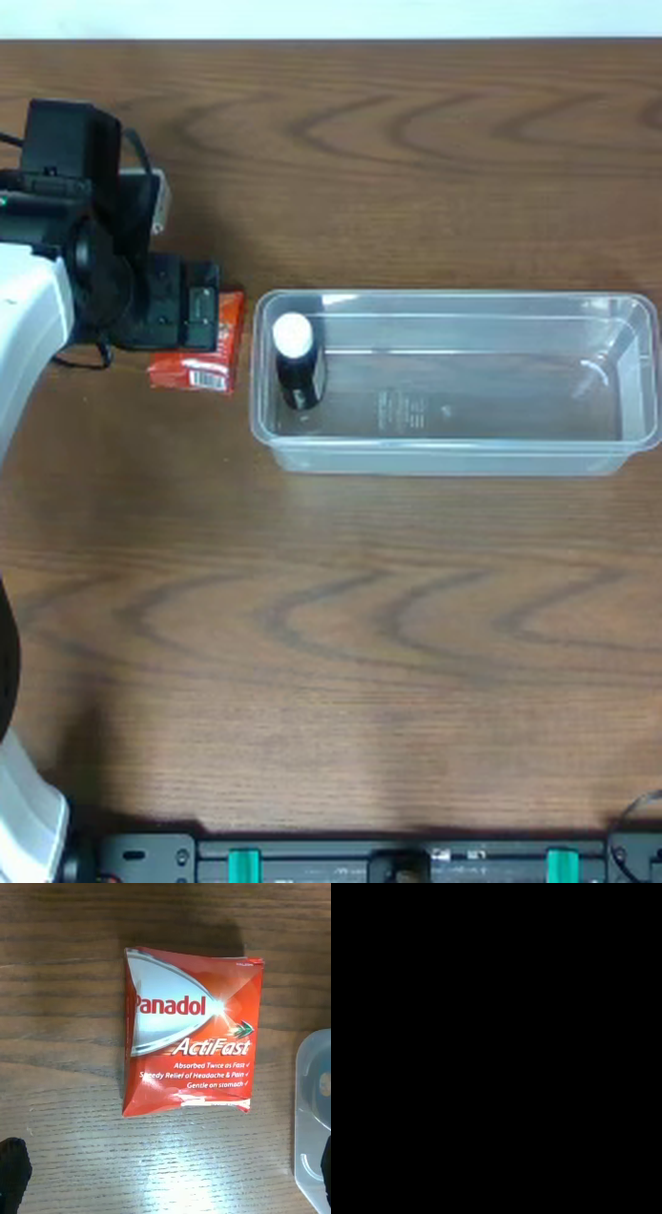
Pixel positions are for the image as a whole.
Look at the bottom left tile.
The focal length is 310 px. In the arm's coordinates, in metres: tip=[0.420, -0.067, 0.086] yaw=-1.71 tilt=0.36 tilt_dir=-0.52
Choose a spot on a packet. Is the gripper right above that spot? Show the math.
Packet: at (190, 1033)
Going straight down, the gripper lands at: (149, 1096)
Error right in the picture ≈ 0.020 m
Error up in the picture ≈ 0.032 m
Picture right, in the arm's axes = (cos(yaw), sin(yaw)) = (cos(-1.71), sin(-1.71)) = (-0.139, -0.990)
Picture up, in the arm's axes = (-sin(yaw), cos(yaw)) = (0.990, -0.139)
Move = error right * picture right + error up * picture up = 0.020 * (-0.139, -0.990) + 0.032 * (0.990, -0.139) = (0.029, -0.024) m
New position = tip + move = (0.420, -0.067) + (0.029, -0.024) = (0.449, -0.091) m
Length of the move = sqrt(0.029^2 + (-0.024)^2) = 0.038 m
Lined up (within 0.02 m)? 0.038 >= 0.02, so no
